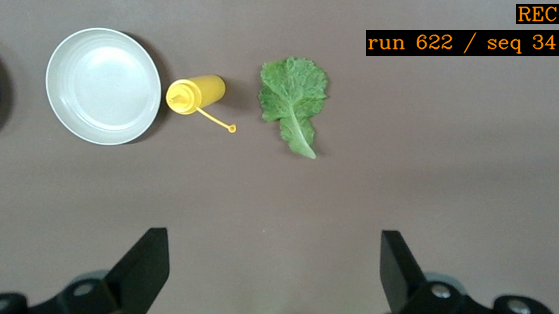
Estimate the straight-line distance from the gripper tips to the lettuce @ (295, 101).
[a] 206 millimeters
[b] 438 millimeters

b

